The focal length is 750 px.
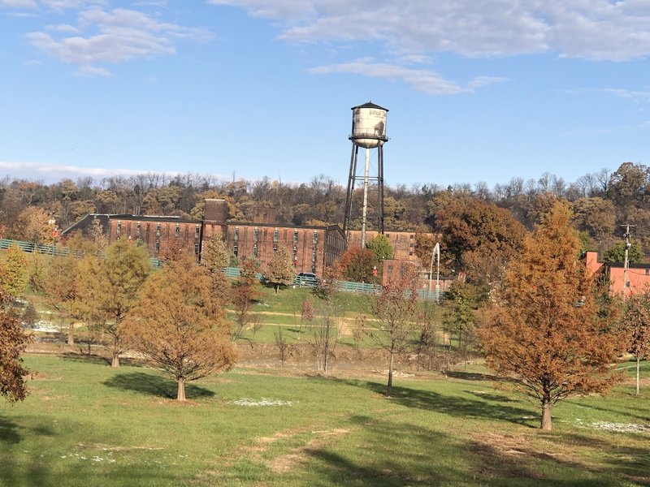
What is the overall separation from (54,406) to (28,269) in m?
47.0

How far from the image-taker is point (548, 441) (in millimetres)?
26672

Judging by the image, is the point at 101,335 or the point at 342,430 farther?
the point at 101,335

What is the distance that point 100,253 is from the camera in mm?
77000

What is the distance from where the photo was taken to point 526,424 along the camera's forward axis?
3138 centimetres

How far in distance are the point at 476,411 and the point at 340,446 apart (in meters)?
13.2

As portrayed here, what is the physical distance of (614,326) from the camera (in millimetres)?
45281

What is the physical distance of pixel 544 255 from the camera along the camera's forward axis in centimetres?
3034

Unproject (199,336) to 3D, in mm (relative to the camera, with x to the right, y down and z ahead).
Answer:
(-5543, 4108, 33062)

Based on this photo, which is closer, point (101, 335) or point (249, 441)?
point (249, 441)

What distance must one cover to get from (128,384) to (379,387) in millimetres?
14889

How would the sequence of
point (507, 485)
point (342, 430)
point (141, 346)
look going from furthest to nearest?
point (141, 346) > point (342, 430) > point (507, 485)

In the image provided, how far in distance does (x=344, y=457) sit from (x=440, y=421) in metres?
9.89

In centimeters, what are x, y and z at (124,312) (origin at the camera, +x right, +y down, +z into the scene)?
(-1251, 434, 4678)

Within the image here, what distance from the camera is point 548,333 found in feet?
99.5

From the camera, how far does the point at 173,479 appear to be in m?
18.1

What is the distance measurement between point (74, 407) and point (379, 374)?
28.6 meters

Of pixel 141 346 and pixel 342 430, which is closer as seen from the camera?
pixel 342 430

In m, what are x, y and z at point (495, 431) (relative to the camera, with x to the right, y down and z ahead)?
(6.60, 7.29, 29.03)

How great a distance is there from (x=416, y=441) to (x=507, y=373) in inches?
291

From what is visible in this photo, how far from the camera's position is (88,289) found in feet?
154

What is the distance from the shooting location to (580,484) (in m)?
19.0

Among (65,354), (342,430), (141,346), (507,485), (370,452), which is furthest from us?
(65,354)
